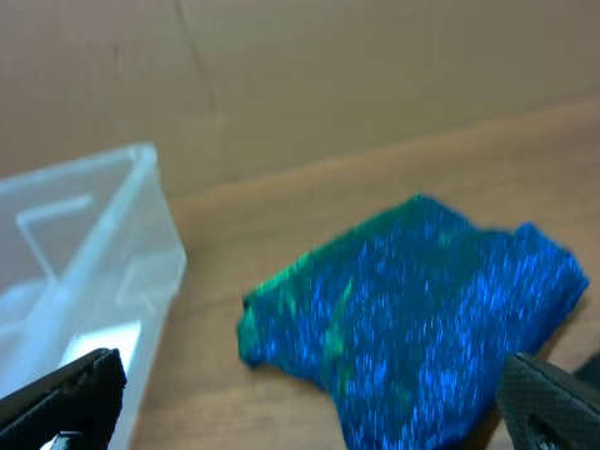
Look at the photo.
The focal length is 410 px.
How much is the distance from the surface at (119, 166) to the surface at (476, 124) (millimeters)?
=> Approximately 488 mm.
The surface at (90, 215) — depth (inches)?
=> Roughly 18 in from the viewpoint.
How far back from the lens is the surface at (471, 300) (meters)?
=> I'd estimate 0.27 m.
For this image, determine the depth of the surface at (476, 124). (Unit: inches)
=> Around 23 in.
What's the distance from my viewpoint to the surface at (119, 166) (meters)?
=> The camera is 0.44 m from the surface at (119, 166).
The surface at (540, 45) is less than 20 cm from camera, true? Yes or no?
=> No.
